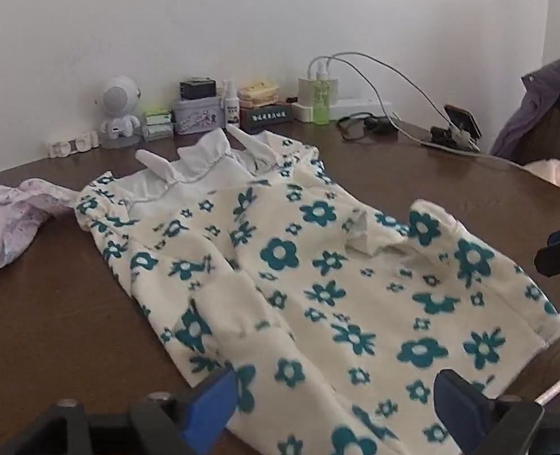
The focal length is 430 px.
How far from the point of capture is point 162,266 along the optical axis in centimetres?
34.5

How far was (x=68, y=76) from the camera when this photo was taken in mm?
707

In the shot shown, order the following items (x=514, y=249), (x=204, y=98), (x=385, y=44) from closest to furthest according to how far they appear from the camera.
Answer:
(x=514, y=249), (x=204, y=98), (x=385, y=44)

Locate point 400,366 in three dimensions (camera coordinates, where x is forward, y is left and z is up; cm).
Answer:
(24.6, -7.4, -8.6)

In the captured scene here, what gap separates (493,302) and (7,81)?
2.789 ft

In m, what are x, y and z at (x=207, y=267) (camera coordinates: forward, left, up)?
(0.332, 0.057, -0.031)

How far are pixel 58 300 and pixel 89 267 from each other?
51 millimetres

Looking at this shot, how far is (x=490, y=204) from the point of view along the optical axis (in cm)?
47.4

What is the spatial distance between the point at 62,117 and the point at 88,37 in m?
0.160

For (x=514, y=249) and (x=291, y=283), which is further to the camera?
(x=514, y=249)

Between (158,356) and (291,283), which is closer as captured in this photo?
(158,356)

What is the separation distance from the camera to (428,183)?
53.2cm

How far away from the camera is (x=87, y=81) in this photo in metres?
0.728

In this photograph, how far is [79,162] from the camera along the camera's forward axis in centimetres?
68.3

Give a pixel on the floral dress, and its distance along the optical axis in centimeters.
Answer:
[319,298], 31.0 centimeters

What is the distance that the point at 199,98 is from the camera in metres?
0.777

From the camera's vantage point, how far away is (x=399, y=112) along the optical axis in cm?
104.1

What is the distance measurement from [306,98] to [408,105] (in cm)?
35.2
